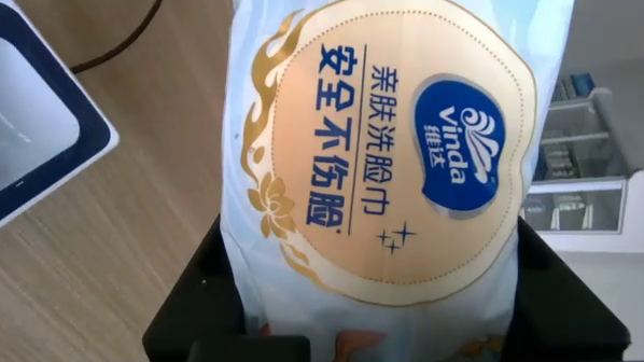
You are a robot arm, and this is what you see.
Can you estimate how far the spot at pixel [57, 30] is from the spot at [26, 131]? 8.3 cm
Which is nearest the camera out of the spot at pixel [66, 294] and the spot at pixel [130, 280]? the spot at pixel [66, 294]
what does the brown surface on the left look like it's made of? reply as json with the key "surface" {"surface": "wood or wood-look, with visible grain"}
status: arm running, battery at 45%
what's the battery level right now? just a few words battery's at 45%
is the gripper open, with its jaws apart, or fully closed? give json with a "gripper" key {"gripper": "open"}
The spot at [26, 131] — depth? 22.3 cm
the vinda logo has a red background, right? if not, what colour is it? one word blue
